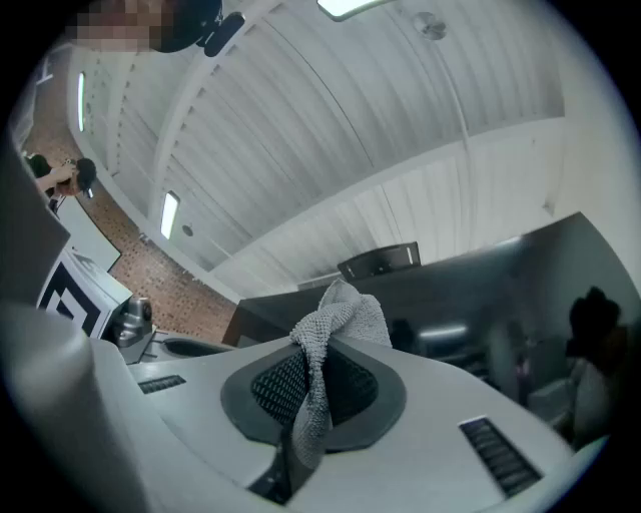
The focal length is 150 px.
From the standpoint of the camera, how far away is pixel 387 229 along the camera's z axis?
1815 mm

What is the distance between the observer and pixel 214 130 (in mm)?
1211

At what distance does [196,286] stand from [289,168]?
3.25 m

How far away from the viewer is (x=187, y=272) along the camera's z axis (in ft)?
8.88

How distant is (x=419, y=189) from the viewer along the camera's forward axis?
1.36 metres

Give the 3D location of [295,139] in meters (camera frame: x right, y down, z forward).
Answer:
(-0.239, -1.123, 1.264)

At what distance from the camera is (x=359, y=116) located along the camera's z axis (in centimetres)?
102.7

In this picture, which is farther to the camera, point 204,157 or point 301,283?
point 301,283

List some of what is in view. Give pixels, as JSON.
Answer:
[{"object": "cloth", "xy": [336, 321]}]

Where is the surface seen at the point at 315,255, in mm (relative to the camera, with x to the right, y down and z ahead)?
(-68, 38, 2407)

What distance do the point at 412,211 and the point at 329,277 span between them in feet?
5.63

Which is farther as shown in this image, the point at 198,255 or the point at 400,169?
the point at 198,255

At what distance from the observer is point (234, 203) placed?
1.90 metres

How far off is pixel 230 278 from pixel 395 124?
3.94 meters

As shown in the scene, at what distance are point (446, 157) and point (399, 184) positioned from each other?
0.55m

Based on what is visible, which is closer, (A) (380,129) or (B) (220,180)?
(A) (380,129)

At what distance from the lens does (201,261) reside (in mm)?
2854

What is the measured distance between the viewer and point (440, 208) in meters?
1.44
